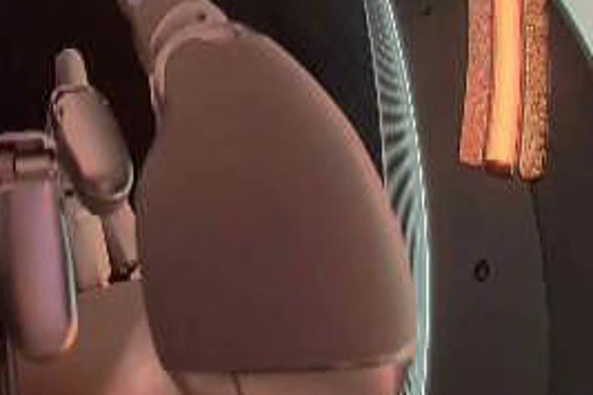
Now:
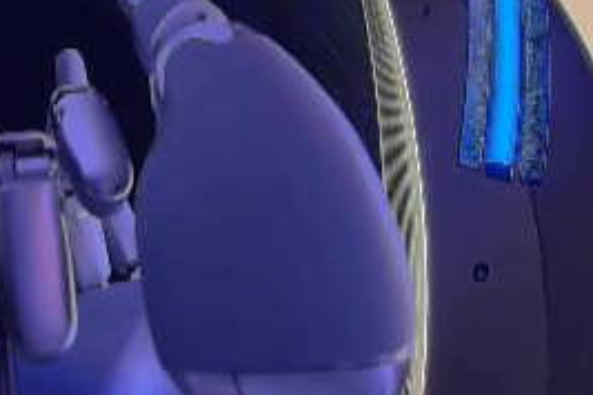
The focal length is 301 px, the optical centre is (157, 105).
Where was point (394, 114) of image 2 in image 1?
[396, 117]
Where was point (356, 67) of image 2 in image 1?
[357, 68]
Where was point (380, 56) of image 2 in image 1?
[382, 57]
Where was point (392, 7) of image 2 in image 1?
[393, 8]
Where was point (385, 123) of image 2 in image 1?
[387, 125]
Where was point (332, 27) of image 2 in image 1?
[333, 27]
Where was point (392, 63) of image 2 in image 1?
[393, 64]
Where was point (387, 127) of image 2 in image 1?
[389, 130]
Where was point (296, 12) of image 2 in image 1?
[297, 12]
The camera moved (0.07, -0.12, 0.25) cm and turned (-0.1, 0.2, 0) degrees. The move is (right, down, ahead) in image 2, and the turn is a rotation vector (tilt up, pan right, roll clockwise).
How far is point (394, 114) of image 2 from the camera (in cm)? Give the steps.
Same point in image 1: (396, 117)
Lens distortion: too large to triangulate
Depth ≈ 142.0 cm
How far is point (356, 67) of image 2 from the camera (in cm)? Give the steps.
Same point in image 1: (357, 68)
Lens distortion: too large to triangulate
Depth ≈ 160.3 cm
